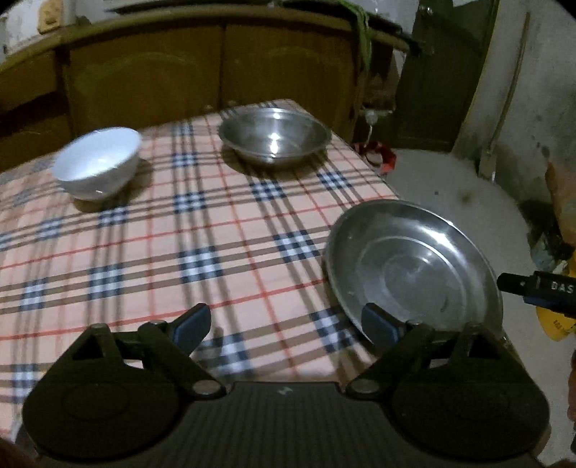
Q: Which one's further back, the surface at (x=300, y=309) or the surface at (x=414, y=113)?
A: The more distant is the surface at (x=414, y=113).
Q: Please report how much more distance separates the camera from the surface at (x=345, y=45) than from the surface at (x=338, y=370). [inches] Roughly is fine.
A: 14 in behind.
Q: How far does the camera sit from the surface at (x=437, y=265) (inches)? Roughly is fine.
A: Approximately 11 in.
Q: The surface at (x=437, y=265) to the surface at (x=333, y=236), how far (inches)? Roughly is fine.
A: 5 in
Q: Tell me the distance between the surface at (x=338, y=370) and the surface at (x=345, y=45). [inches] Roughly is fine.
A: The distance is about 29 in.
